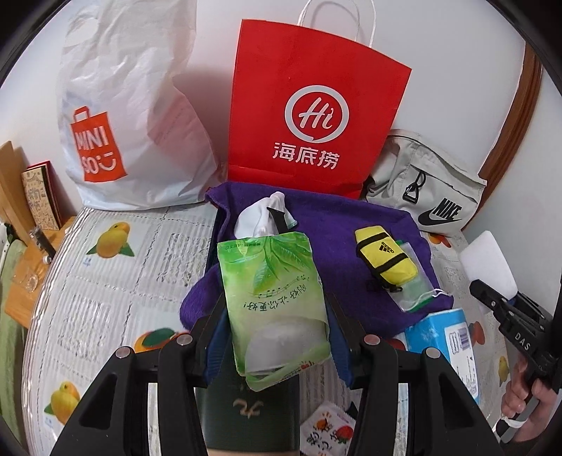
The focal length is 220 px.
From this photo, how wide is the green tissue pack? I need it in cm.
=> Looks like 4.9 centimeters.
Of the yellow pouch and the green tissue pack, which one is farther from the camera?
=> I'd go with the yellow pouch.
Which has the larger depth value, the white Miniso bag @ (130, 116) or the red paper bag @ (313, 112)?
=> My answer is the red paper bag.
